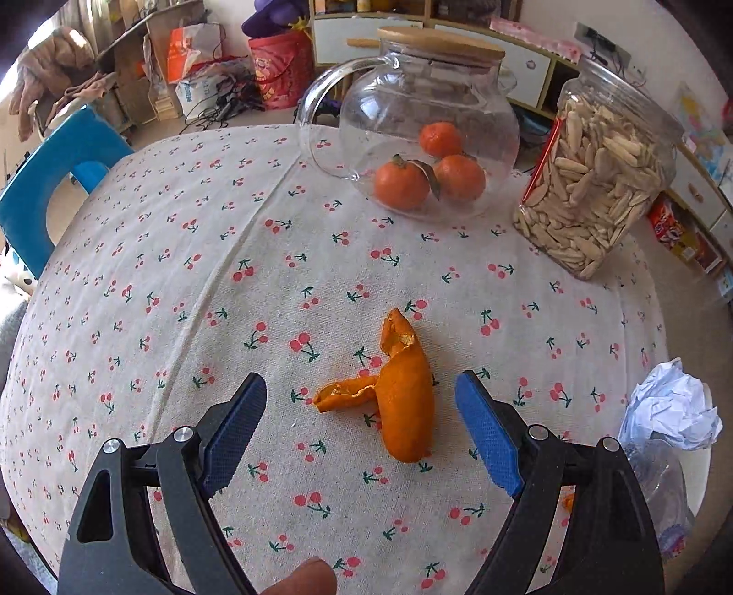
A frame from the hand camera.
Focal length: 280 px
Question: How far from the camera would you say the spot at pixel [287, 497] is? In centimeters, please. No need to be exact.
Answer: Approximately 12cm.

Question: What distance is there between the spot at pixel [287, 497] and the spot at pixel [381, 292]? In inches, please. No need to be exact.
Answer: Approximately 5in.

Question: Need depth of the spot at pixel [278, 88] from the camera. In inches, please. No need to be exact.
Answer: Approximately 34in.

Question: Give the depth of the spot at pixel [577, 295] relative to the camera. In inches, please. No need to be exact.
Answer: Approximately 6in.

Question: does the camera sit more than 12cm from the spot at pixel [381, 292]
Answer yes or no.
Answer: Yes.

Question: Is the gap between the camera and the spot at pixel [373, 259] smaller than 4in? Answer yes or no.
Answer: No.

